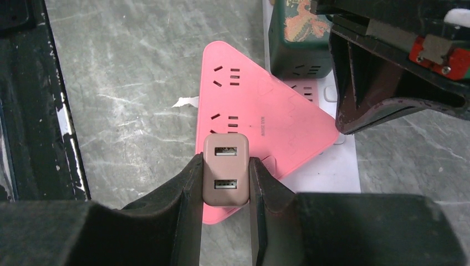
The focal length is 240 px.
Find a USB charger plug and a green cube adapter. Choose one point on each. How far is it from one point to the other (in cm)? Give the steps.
USB charger plug: pixel (225, 185), depth ≈ 12.9 cm
Green cube adapter: pixel (300, 28), depth ≈ 18.0 cm
Gap in the image plane ≈ 11.9 cm
Depth gap = 18.0 − 12.9 = 5.1 cm
Straight-line distance = √(gap in the image plane² + depth gap²) = √(11.9² + 5.1²) = 12.9 cm
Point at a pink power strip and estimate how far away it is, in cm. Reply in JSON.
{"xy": [260, 111], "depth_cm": 19.4}
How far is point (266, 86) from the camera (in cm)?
19.8
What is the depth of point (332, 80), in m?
0.233
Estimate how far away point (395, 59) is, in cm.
8.9
